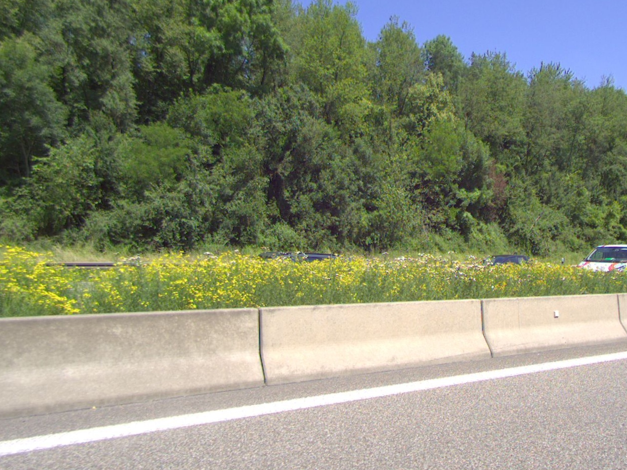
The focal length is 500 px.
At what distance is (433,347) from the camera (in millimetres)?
6620

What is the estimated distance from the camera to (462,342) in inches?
272

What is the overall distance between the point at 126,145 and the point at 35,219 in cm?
767

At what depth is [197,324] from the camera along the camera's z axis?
213 inches

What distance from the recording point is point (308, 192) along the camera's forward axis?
122 ft

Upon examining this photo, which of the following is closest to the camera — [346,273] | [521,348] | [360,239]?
[346,273]

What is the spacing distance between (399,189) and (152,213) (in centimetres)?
1834

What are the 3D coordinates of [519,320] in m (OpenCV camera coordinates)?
(3.28, 1.30, 7.65)

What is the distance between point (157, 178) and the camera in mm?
33893

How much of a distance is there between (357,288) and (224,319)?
2.15 m

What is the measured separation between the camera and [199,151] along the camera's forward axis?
3200 cm

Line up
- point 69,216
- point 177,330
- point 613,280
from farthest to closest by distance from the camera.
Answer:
point 69,216, point 613,280, point 177,330

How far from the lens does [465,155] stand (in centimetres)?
4625

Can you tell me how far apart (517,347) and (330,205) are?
30.3 meters

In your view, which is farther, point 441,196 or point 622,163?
point 622,163

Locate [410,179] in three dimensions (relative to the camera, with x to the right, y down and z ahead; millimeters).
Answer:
(9105, -4996, 46276)

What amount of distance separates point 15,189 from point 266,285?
2989 centimetres

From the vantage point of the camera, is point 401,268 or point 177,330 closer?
point 177,330

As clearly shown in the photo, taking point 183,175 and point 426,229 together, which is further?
point 426,229

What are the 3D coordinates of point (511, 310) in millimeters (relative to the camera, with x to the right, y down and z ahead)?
(3128, 1142, 7574)

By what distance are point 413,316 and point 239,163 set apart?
32871mm

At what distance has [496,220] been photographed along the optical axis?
161ft

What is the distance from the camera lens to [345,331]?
617cm
